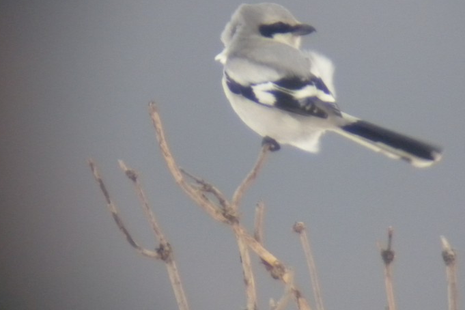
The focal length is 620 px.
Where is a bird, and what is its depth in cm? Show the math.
Location: (296, 88)
Endpoints: (222, 33), (428, 165)
Size in the image = √((428 - 222)² + (165 - 33)²) = 245 px
Physical size ≈ 19.0 cm
Depth = focal length · physical size / size in the image = 620 · 19.0 / 245 = 48.1 cm
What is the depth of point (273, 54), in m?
0.498
